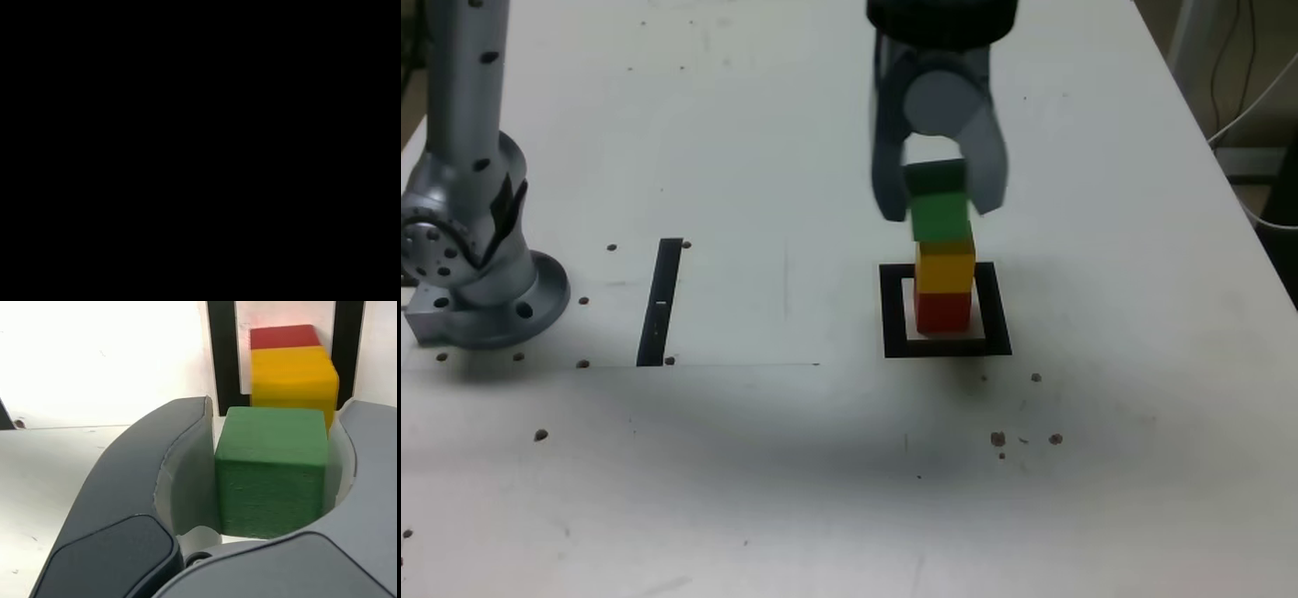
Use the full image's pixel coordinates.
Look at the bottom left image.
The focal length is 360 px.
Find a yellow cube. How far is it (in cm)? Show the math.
Position in the image: (294, 381)
Endpoints: (251, 388), (337, 388)
Apparent span = 337 - 251 = 86 px
Actual span ~ 4.0 cm
Depth = focal length * actual span / apparent span = 360 * 4.0 / 86 = 16.7 cm
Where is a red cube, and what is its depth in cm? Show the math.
Position in the image: (284, 336)
Endpoints: (250, 338), (318, 335)
Apparent span = sqrt((318 - 250)**2 + (338 - 335)**2) = 68 px
Actual span ~ 4.2 cm
Depth = focal length * actual span / apparent span = 360 * 4.2 / 68 = 22.2 cm
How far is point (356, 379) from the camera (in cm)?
24.8
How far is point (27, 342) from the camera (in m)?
0.250
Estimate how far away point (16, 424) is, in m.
0.292
